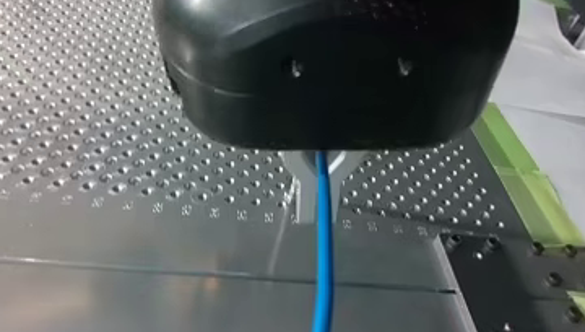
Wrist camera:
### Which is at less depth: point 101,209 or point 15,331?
Point 15,331.

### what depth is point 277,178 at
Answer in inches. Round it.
15 inches.

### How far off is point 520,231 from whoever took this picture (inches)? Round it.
16 inches.

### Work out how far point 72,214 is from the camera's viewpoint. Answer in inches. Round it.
13 inches.

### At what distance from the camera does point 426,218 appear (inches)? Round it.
15 inches.

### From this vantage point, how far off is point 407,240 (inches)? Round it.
15 inches.

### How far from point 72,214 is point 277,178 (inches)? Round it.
6 inches.

